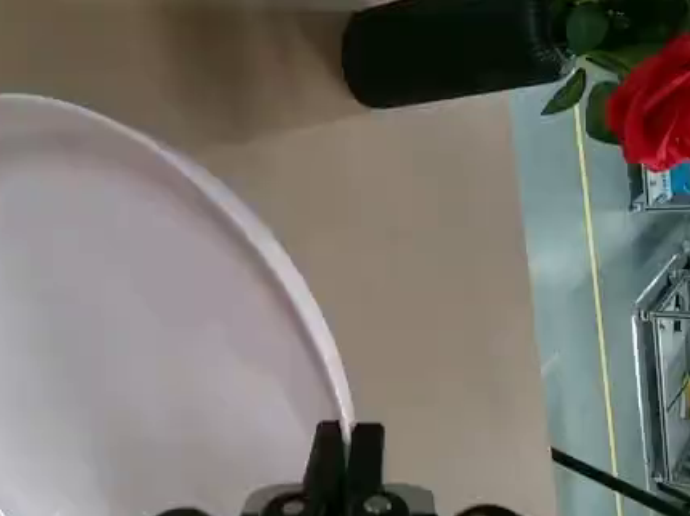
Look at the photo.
Quick one: the spot at [474, 53] nearer the lens than the spot at [121, 226]? Return JSON.
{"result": false}
depth from camera for the spot at [2, 321]
Report lengths in mm. Return JSON.
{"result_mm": 197}
Q: distance between the spot at [121, 226] and the spot at [358, 191], in mm? Return JSON.
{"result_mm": 423}
what is distance of the spot at [196, 74] to the camera
Report lengths in mm. Return JSON.
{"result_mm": 451}
How far back from the lens is the spot at [358, 191], in mm? Return JSON.
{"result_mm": 585}
Am I right that the spot at [265, 132] is closer to the camera than the spot at [64, 425], or not? Return JSON.
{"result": false}
So how far is the spot at [2, 321] from the spot at [474, 53], in mm? Return JSON.
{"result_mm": 394}
Distance from the spot at [265, 132] to the spot at [196, 74], in mm? Return JSON.
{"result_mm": 73}
